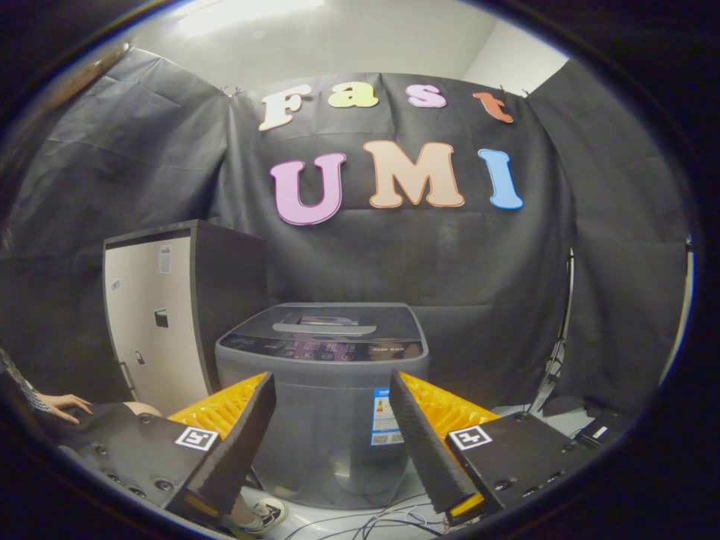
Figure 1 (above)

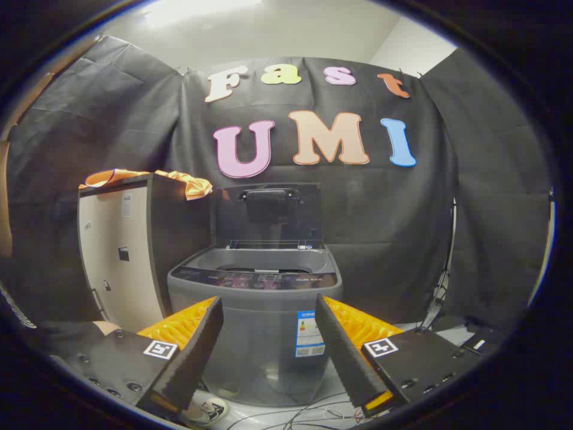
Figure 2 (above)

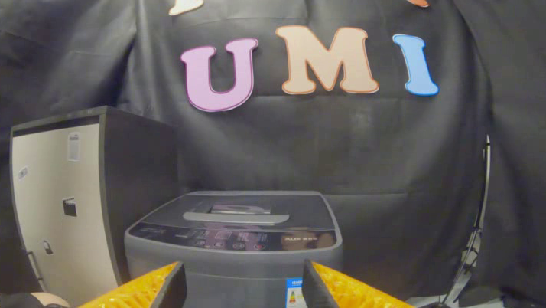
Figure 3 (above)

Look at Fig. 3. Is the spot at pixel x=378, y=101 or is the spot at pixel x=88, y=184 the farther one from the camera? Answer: the spot at pixel x=378, y=101
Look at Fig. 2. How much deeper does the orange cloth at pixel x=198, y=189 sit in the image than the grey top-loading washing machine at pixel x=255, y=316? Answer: 183mm
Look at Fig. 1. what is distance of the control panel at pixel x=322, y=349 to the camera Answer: 373mm
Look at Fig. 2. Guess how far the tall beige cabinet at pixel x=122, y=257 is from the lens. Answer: 328mm
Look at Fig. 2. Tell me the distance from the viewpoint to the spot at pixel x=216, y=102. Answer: 825mm
